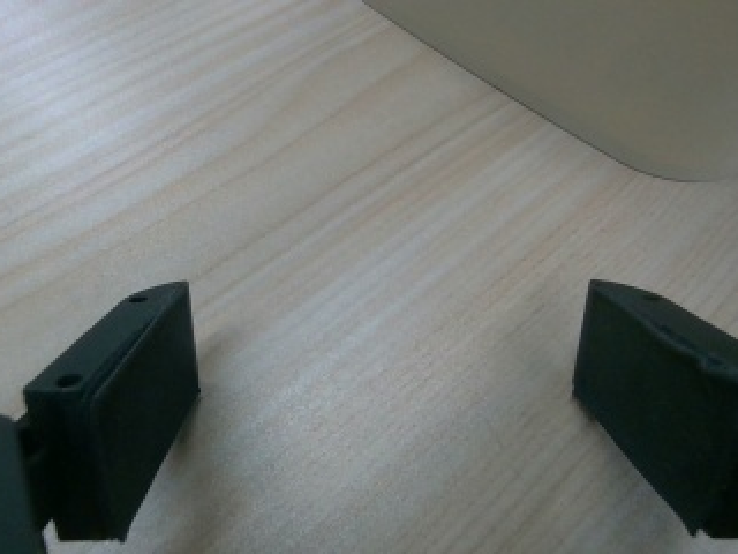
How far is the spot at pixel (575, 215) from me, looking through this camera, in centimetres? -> 15.8 centimetres.
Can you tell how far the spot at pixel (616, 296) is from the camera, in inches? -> 3.6 inches.
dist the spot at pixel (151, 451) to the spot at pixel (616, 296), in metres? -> 0.084 metres.
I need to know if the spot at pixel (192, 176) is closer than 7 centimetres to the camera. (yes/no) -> No.
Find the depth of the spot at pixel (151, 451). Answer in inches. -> 3.1 inches.
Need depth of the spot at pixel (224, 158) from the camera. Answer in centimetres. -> 16.2 centimetres.
